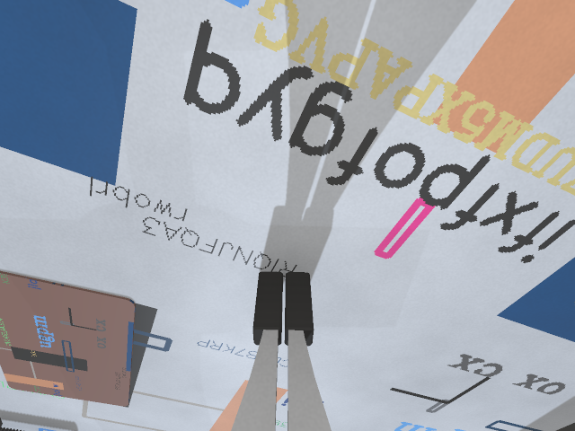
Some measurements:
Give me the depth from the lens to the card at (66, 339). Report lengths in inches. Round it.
5 inches.
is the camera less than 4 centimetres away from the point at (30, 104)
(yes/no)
No.
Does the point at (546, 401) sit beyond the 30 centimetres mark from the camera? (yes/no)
No.
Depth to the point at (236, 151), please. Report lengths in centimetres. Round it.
8 centimetres.
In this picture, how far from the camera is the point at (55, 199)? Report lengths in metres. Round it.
0.09 metres.
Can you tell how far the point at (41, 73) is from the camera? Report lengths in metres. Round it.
0.07 metres.
